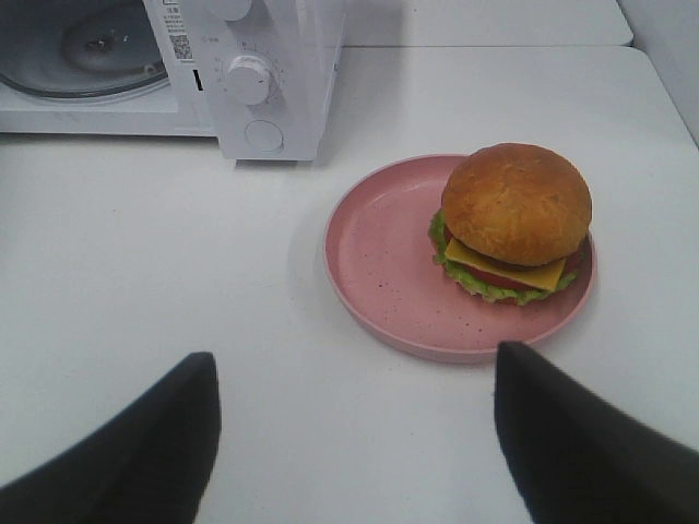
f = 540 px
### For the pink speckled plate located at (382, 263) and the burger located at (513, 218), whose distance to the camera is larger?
The pink speckled plate.

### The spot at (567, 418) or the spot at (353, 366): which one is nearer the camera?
The spot at (567, 418).

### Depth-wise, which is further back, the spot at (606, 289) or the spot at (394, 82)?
The spot at (394, 82).

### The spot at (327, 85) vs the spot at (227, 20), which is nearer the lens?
The spot at (227, 20).

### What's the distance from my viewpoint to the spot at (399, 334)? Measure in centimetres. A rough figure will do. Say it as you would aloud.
Forty-one centimetres.

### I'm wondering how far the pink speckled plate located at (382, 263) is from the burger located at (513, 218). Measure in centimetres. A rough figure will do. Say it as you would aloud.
Thirteen centimetres.

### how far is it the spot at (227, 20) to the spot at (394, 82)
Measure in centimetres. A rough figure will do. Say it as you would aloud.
Twenty-seven centimetres.

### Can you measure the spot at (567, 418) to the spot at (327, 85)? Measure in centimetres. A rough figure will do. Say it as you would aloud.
Fifty-one centimetres.

